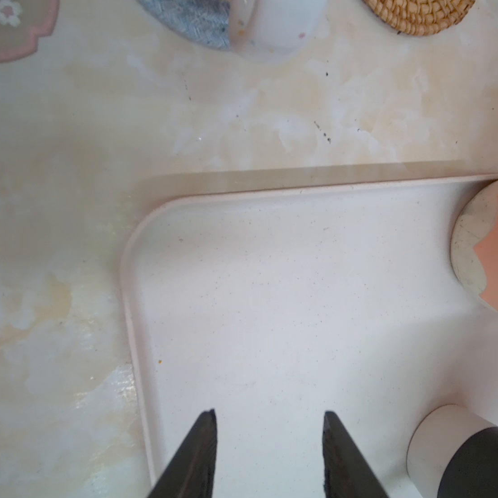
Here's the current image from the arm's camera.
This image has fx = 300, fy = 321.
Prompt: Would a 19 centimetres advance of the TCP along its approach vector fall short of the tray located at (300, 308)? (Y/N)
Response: N

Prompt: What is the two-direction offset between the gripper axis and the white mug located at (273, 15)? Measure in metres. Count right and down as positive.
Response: (+0.001, -0.103)

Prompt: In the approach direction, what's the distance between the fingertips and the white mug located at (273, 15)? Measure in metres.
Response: 0.027

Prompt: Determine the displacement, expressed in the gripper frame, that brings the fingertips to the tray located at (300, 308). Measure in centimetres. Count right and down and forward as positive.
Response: (+1.8, +2.0, +8.5)

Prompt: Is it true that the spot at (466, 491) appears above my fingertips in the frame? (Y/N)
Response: N

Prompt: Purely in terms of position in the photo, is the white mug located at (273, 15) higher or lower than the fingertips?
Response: higher

